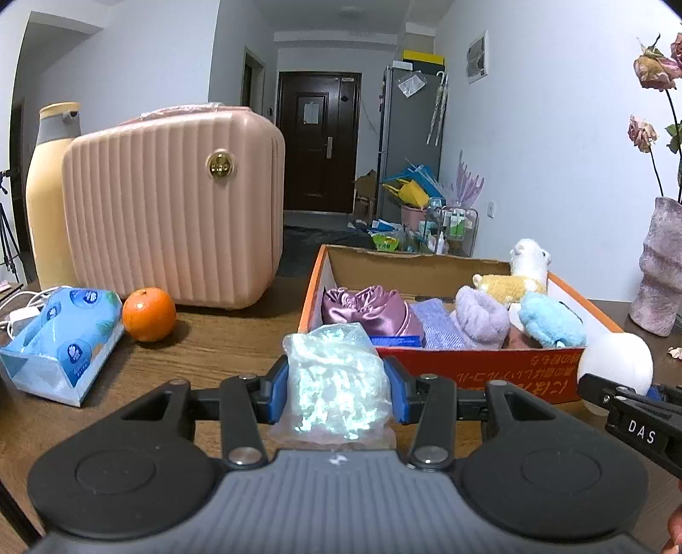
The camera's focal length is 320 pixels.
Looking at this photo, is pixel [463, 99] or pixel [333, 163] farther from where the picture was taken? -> pixel [333, 163]
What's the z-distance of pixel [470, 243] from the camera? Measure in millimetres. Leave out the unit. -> 1881
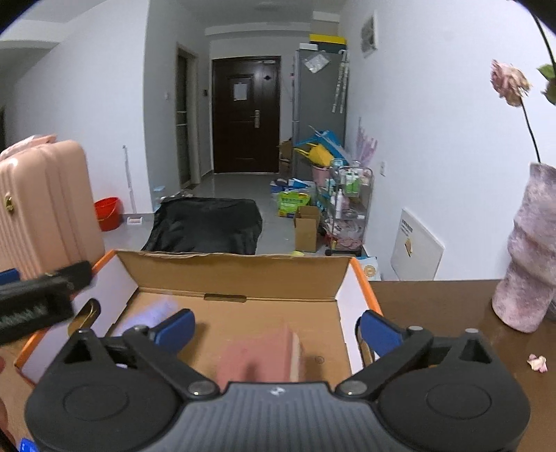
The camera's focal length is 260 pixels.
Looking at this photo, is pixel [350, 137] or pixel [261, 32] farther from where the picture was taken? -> pixel [261, 32]
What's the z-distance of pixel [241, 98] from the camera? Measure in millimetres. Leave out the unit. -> 3824
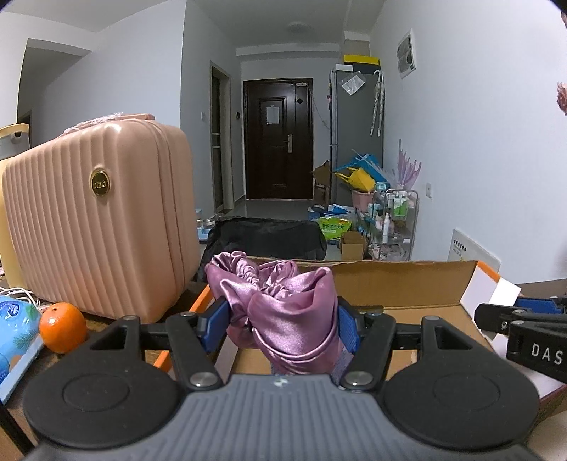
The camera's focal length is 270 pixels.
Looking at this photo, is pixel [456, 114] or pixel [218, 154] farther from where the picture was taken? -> pixel [218, 154]
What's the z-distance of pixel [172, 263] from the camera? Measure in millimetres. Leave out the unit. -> 285
